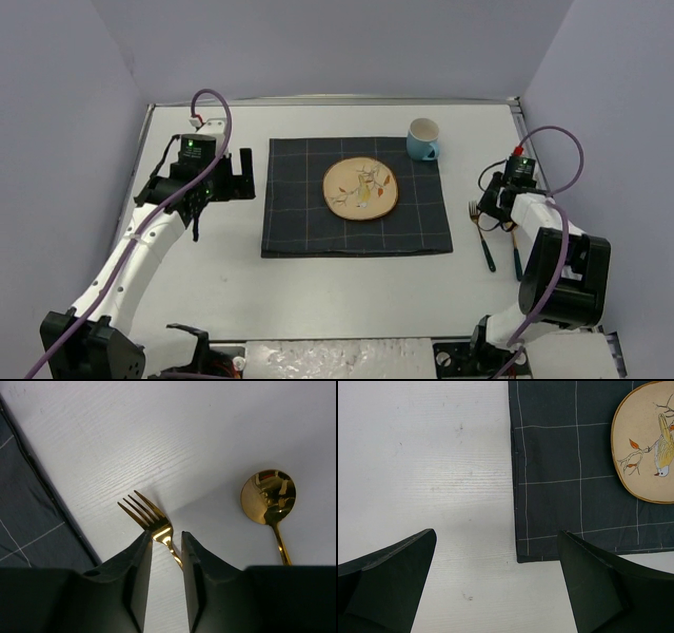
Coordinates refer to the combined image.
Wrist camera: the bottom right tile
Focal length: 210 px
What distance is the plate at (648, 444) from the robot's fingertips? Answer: Approximately 33.5 cm.
